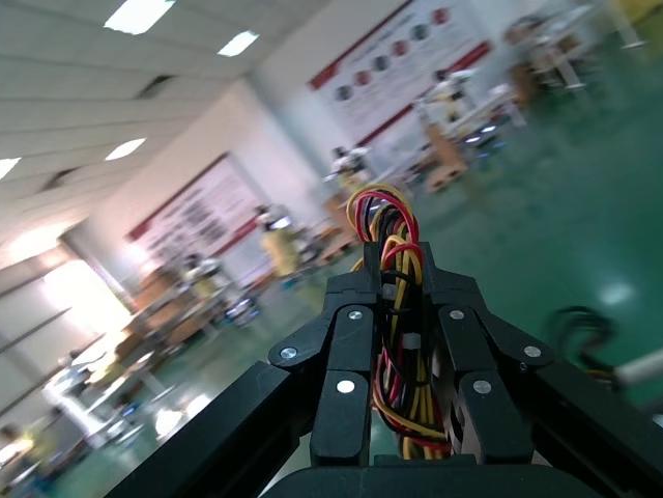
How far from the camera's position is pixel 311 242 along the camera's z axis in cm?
781.7

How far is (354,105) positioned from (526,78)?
2.668 meters

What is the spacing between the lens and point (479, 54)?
21.916 ft

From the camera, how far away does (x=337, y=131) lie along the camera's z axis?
733.0 cm

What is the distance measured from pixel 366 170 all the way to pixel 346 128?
0.747 metres

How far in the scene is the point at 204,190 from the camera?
770.6 cm

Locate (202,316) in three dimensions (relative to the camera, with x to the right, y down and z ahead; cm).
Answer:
(-225.9, 120.2, 816.5)

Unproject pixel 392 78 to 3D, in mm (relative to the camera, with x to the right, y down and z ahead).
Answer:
(952, -2647, 6978)

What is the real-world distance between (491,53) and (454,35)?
0.622 meters

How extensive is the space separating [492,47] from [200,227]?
17.979 ft

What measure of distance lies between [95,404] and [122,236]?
2.700 meters

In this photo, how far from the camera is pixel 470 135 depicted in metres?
6.976

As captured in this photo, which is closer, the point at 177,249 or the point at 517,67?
the point at 517,67

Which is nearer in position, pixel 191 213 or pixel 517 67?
pixel 517 67

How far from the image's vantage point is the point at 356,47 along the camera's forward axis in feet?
22.657

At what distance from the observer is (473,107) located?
270.80 inches

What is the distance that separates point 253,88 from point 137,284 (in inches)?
152.10

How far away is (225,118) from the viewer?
7.382 metres

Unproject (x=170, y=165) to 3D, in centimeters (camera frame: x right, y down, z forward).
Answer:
(-261.6, -136.4, 760.9)

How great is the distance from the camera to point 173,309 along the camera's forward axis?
8.117m
